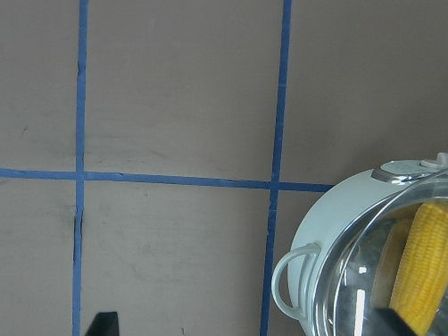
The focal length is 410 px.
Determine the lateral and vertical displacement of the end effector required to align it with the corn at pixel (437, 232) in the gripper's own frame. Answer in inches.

It's 8.6 inches right and 1.3 inches down.

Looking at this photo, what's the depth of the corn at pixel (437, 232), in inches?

Somewhere near 16.4 inches.

